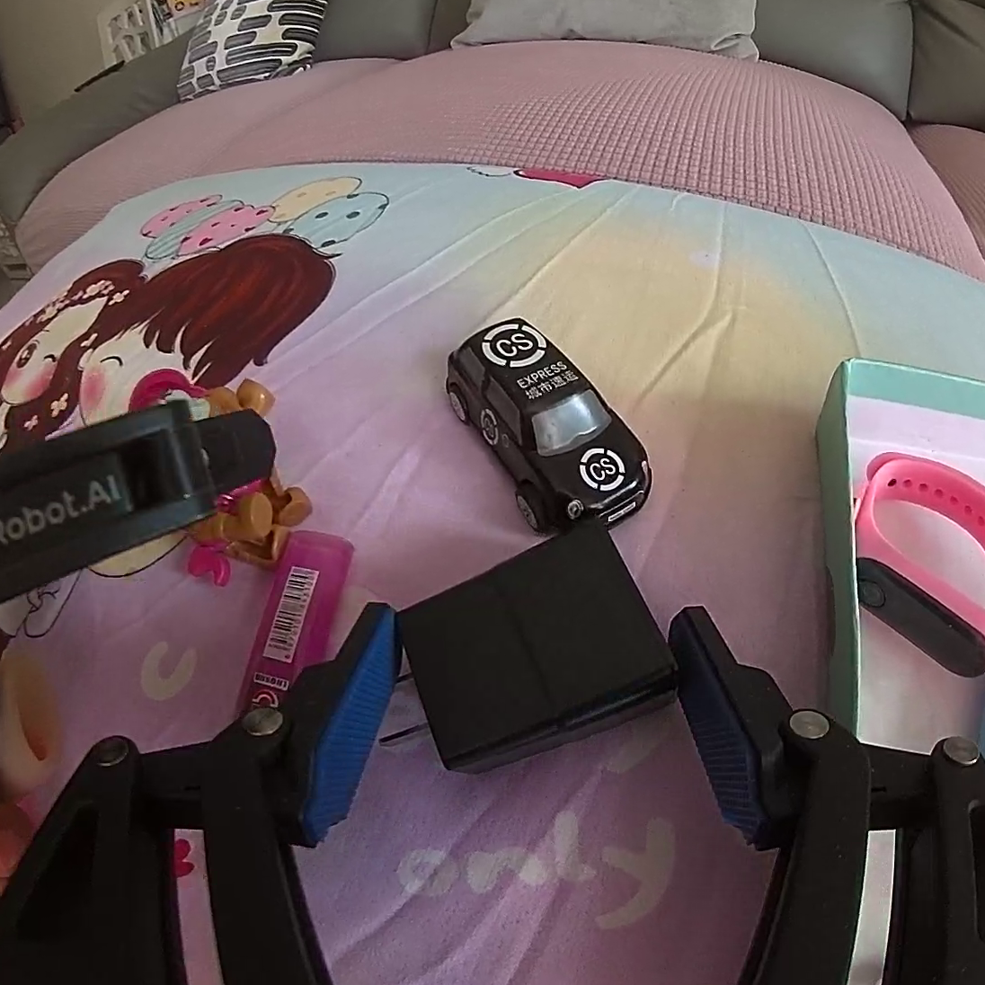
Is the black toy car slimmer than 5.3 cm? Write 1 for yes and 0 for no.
1

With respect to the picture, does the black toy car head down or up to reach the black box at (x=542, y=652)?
down

